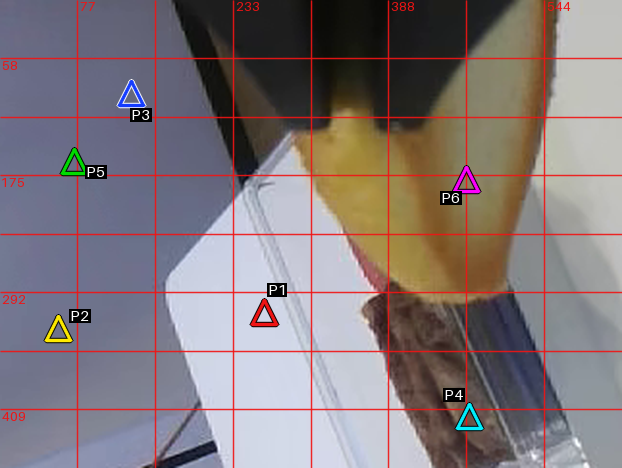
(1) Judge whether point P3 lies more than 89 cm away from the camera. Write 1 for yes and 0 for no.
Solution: 1
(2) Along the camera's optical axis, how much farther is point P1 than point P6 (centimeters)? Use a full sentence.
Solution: With point P6 set to zero depth, point P1 sits at 49 cm.
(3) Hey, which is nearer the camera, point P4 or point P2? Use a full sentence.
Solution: Between point P4 and point P2, the one that comes first in depth is point P4.
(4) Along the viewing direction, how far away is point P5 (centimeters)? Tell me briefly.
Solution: The depth of point P5 is 203 cm.
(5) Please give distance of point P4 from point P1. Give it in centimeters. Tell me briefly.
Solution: Straight-line distance, point P4 to point P1: 30 cm.
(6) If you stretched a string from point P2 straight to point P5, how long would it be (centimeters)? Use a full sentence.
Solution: The estimated distance from point P5 to point P2 is 37 cm.
